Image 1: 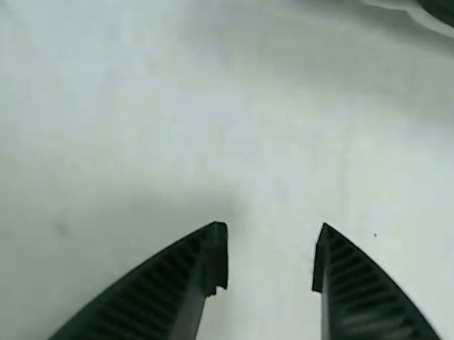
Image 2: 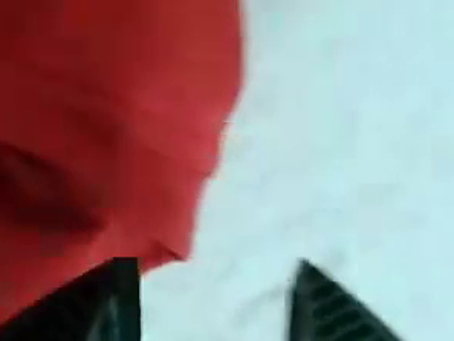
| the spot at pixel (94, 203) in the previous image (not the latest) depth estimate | 5.7 inches. |
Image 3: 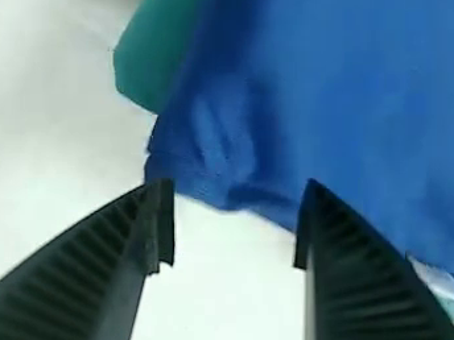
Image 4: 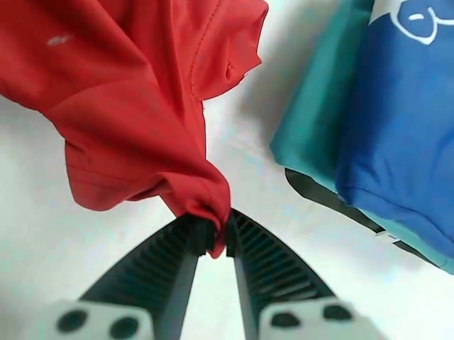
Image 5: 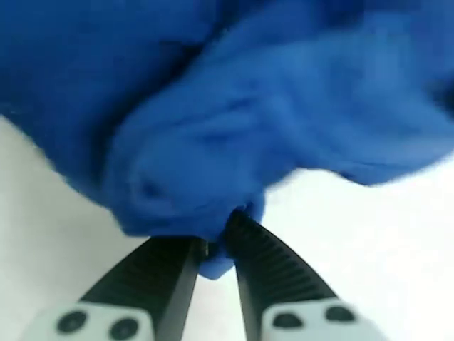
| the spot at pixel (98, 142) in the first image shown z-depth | 5.9 inches. |
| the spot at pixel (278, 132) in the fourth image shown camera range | 7.0 inches. |
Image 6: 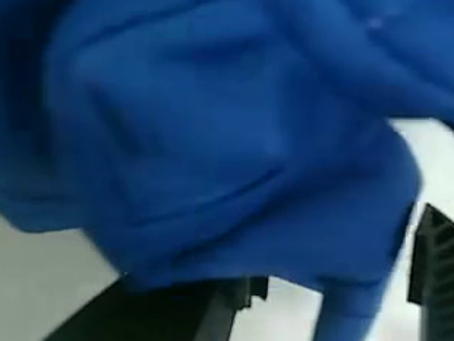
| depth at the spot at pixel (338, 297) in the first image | 3.9 inches. |
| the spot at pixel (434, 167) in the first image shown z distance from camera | 6.7 inches. |
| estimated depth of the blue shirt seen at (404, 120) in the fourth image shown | 5.9 inches. |
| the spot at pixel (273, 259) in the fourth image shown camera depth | 4.0 inches. |
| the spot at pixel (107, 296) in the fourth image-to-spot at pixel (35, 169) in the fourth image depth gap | 4.6 inches. |
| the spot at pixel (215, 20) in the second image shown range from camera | 6.4 inches. |
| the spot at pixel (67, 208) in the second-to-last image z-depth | 5.6 inches. |
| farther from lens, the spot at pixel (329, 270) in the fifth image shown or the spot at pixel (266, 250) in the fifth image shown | The spot at pixel (329, 270) in the fifth image shown. |
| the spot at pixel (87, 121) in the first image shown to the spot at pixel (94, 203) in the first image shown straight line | 1.1 inches. |
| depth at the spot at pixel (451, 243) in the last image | 4.5 inches. |
